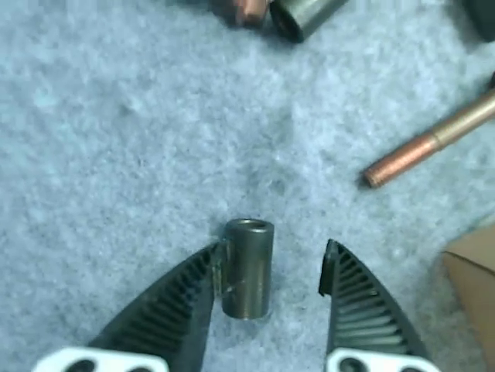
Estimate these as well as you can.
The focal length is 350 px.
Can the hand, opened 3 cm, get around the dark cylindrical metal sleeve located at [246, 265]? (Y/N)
Y
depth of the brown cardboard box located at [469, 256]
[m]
Approx. 0.133 m
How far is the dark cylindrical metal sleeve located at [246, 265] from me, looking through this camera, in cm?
Approx. 11.7 cm
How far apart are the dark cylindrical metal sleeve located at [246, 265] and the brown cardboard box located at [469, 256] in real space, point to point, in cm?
Approx. 8.6 cm
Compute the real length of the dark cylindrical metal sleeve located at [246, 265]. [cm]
Approx. 3.3 cm
